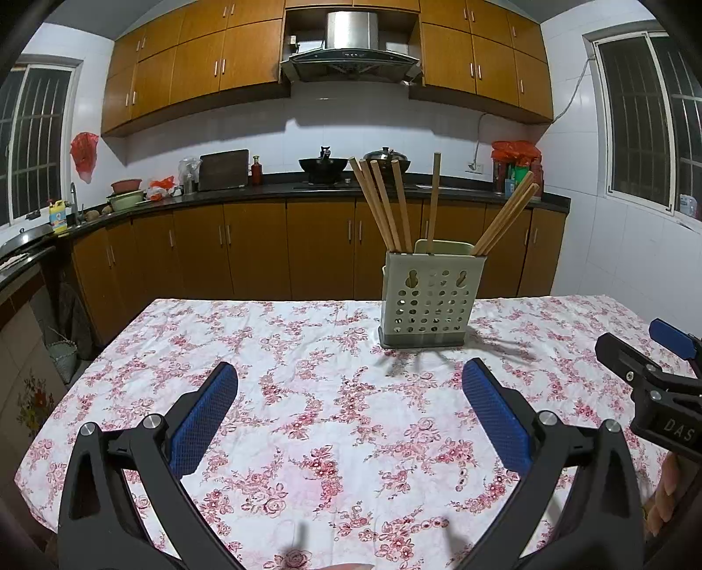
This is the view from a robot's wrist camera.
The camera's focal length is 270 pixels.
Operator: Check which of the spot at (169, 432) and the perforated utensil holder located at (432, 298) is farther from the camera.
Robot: perforated utensil holder located at (432, 298)
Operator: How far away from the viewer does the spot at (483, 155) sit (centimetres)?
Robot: 183.2
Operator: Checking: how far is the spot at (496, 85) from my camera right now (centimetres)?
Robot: 128.9
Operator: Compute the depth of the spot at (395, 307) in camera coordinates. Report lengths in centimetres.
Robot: 35.4
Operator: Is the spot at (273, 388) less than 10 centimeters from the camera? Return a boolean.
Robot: false
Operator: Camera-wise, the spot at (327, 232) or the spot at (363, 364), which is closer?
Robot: spot at (363, 364)
